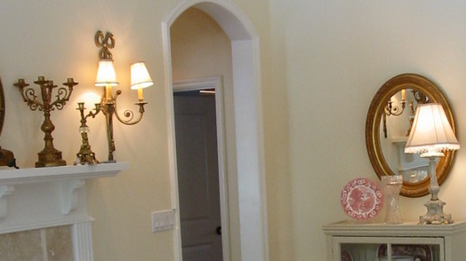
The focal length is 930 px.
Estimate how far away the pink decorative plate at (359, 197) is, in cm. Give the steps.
Edge pixels: (361, 177), (361, 222)
Real span ≈ 26.6 cm
Apparent span = 222 - 177 = 45 px
Distance = focal length × real span / apparent span = 930 × 26.6 / 45 = 549.7 cm
